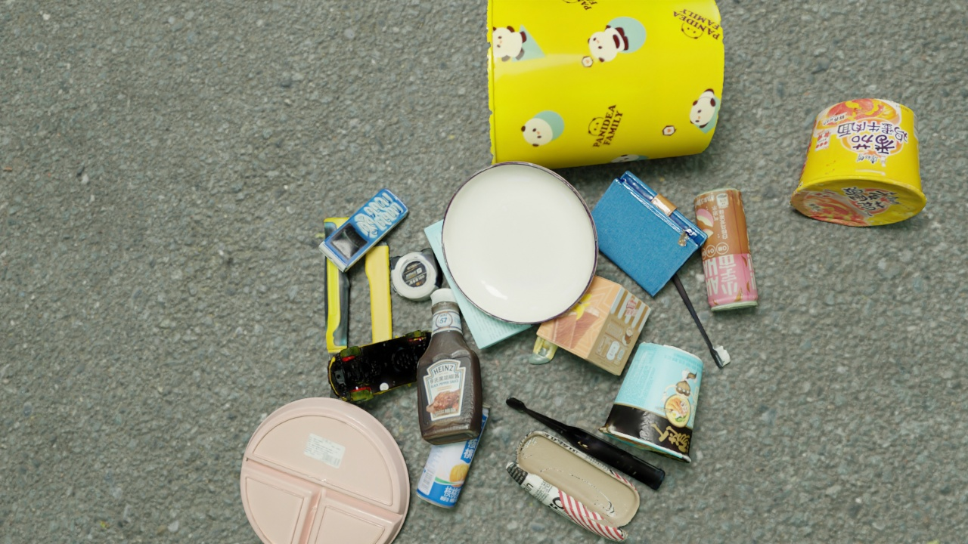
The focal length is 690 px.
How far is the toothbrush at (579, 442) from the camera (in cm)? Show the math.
Edge pixels: (506, 401), (662, 481)
Physical size across the line of sight ≈ 22.0 cm
Apparent size = sqrt((662 - 506)^2 + (481 - 401)^2) = 175 px
Depth = focal length * physical size / apparent size = 690 * 22.0 / 175 = 86.7 cm
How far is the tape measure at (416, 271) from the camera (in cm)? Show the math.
Edge pixels: (418, 251), (417, 301)
Physical size across the line of sight ≈ 6.7 cm
Apparent size = sqrt((418 - 417)^2 + (301 - 251)^2) = 50 px
Depth = focal length * physical size / apparent size = 690 * 6.7 / 50 = 92.5 cm
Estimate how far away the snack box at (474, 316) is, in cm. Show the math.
Edge pixels: (425, 227), (515, 335)
Physical size across the line of sight ≈ 18.0 cm
Apparent size = sqrt((515 - 425)^2 + (335 - 227)^2) = 141 px
Depth = focal length * physical size / apparent size = 690 * 18.0 / 141 = 88.1 cm
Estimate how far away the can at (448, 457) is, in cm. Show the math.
Edge pixels: (485, 405), (447, 508)
Physical size across the line of sight ≈ 13.8 cm
Apparent size = sqrt((485 - 447)^2 + (508 - 405)^2) = 110 px
Depth = focal length * physical size / apparent size = 690 * 13.8 / 110 = 86.6 cm
